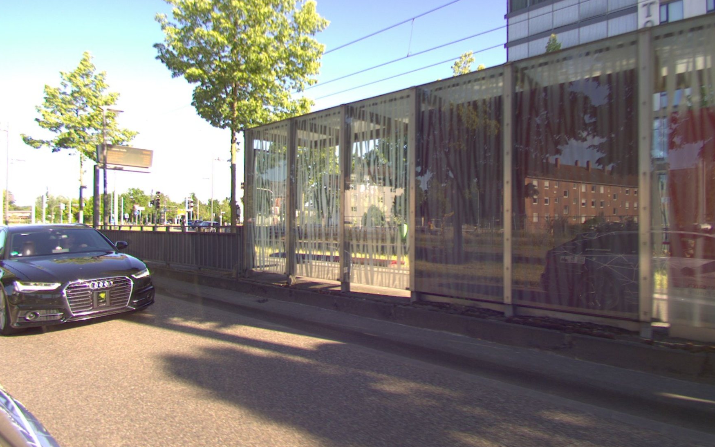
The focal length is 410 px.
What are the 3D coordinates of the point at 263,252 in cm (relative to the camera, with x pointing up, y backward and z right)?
(-48, -712, -166)

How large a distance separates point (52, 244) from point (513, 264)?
333 inches

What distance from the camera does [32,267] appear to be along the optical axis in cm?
596

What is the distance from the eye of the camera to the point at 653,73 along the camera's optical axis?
140 inches

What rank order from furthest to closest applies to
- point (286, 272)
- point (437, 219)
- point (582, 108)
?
point (286, 272)
point (437, 219)
point (582, 108)

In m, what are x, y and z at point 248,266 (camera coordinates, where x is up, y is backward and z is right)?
(-0.76, -7.42, -1.99)

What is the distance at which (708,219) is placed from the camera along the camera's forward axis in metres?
3.52

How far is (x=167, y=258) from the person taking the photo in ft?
30.5

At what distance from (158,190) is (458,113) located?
3106cm

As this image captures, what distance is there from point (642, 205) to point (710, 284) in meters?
0.81

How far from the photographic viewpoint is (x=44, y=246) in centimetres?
750

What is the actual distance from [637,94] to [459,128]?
173cm

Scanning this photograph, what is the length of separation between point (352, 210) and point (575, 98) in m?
3.07

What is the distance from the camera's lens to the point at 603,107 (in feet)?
13.2

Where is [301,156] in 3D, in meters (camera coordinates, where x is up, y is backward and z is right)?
(1.05, -6.52, -0.91)

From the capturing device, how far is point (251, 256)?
749cm

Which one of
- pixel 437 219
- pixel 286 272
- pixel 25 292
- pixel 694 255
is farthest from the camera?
pixel 286 272

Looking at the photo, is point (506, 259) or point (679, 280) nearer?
point (679, 280)

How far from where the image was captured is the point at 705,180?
3.53 m

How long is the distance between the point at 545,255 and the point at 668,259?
100cm

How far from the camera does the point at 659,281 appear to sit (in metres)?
3.64

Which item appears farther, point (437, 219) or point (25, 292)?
point (25, 292)

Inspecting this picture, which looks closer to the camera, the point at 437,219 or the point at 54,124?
the point at 437,219
